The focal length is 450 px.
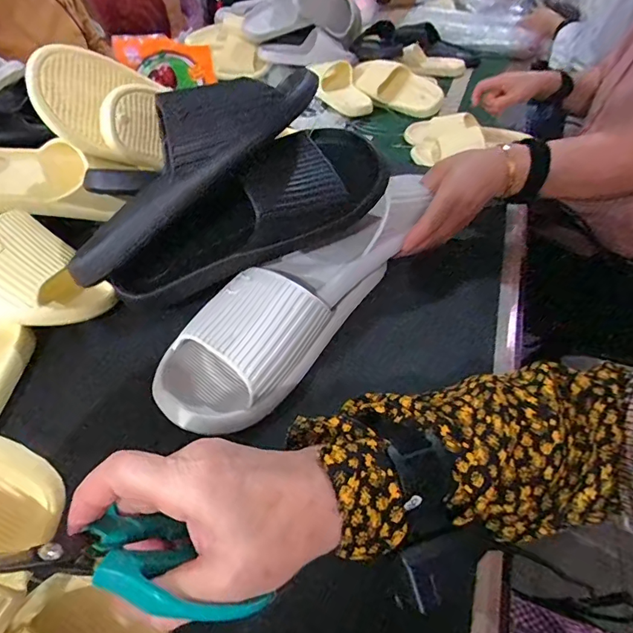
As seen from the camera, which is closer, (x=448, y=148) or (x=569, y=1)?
(x=448, y=148)

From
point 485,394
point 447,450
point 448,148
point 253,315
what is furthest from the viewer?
point 448,148

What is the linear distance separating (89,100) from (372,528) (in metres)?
0.499

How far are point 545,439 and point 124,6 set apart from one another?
2.749 metres

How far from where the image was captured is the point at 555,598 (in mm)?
571

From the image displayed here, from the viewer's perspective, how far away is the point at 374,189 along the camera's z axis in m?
0.420

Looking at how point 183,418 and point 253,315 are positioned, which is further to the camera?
point 253,315

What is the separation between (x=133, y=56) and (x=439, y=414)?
2.556 ft

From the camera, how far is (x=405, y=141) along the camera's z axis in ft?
3.174

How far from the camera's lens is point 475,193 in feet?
1.587

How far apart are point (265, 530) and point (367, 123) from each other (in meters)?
0.994

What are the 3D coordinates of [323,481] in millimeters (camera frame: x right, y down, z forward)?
(3, 85, 239)

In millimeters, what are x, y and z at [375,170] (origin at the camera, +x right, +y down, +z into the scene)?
(54, -135, 419)

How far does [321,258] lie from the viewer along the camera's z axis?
17.19 inches

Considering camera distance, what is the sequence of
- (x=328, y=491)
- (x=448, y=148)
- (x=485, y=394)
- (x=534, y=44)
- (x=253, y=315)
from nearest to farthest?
(x=328, y=491), (x=485, y=394), (x=253, y=315), (x=448, y=148), (x=534, y=44)

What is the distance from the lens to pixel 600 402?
29.5 centimetres

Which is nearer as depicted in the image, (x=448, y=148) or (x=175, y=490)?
(x=175, y=490)

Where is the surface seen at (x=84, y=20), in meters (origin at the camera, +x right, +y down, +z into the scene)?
(-0.683, -0.871, 1.279)

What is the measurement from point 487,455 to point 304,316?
17.0cm

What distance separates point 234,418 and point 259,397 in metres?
0.026

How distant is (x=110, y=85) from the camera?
487 millimetres

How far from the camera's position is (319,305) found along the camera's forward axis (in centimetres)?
37.7

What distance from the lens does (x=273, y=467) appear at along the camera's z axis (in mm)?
235
